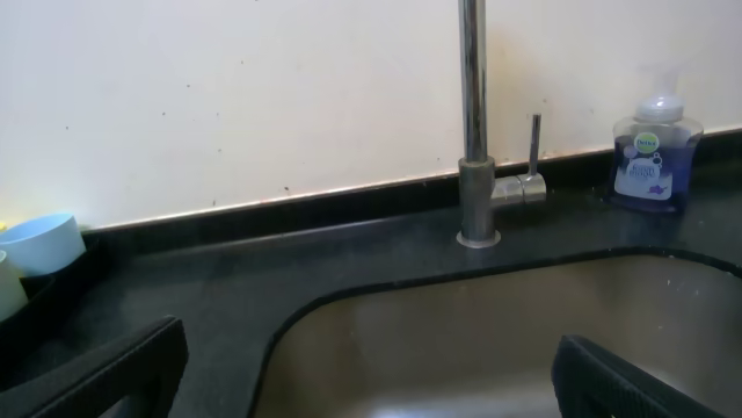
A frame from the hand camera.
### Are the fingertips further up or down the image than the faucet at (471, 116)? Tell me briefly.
In the image, the fingertips appear further down.

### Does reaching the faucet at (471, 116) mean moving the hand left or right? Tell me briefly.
right

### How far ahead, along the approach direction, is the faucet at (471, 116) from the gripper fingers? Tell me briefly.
Something like 31.1 centimeters.

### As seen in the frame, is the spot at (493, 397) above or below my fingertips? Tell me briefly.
The spot at (493, 397) appears below the fingertips in the frame.

